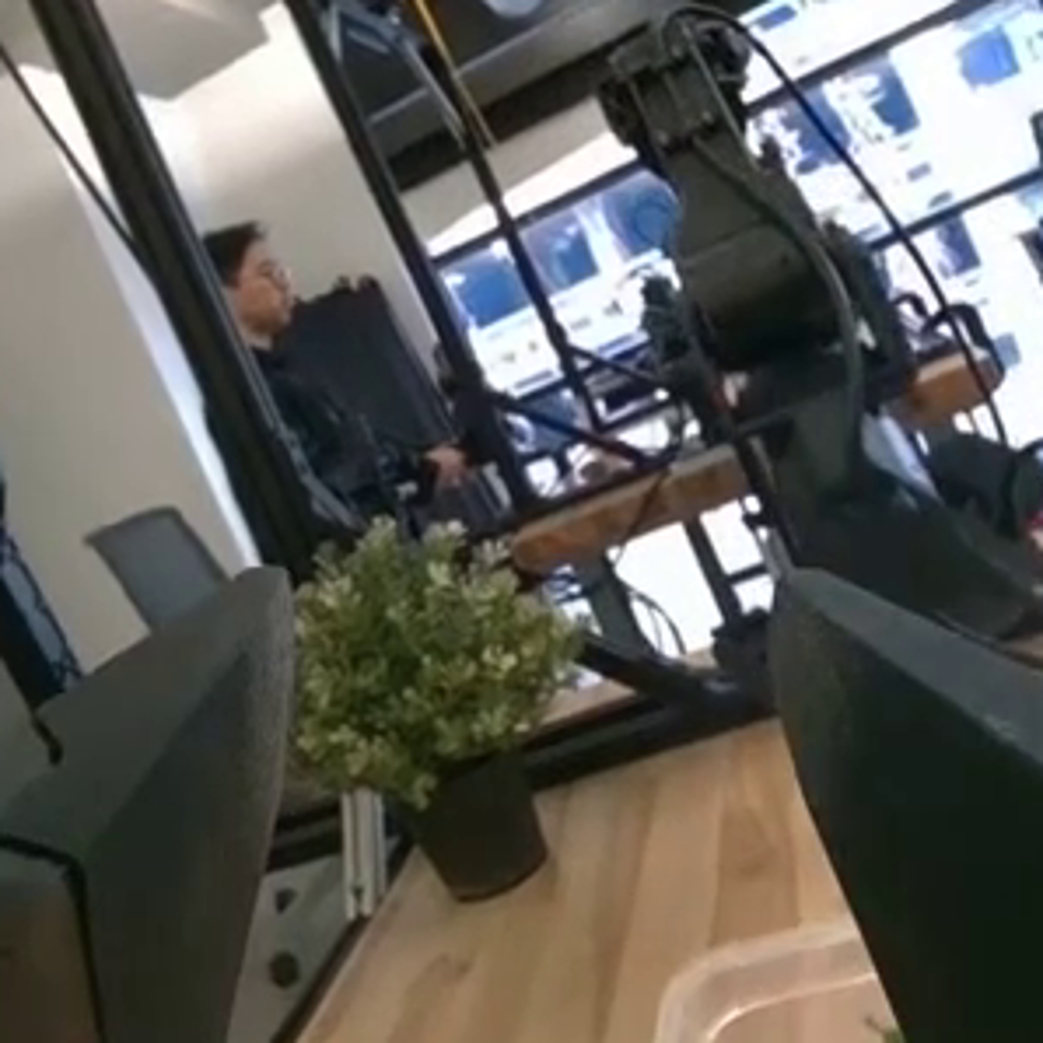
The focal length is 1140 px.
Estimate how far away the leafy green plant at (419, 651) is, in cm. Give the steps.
Actual size ≈ 15.1 cm
Edges: (318, 778), (489, 565)
Size in pixels = √((489 − 318)² + (778 − 565)²) = 273 px
Distance from the camera = focal length × actual size / size in pixels = 1140 × 15.1 / 273 = 63.1 cm
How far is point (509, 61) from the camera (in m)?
4.438
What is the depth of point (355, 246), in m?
4.145
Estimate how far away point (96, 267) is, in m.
4.015
